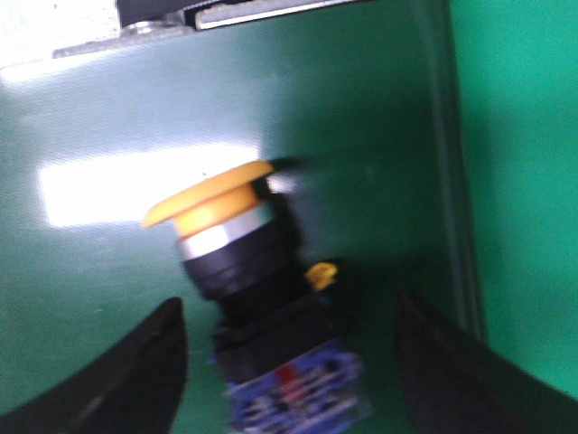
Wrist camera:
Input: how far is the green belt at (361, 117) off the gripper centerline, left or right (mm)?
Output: 22 mm right
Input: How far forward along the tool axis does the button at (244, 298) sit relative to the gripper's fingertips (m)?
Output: 0.014 m
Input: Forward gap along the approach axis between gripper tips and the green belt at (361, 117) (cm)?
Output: 4.9 cm
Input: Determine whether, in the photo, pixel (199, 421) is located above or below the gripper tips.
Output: Below
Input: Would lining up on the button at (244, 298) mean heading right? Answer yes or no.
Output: No
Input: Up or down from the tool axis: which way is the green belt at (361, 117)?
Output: Up
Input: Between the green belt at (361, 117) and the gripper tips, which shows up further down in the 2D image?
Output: The gripper tips
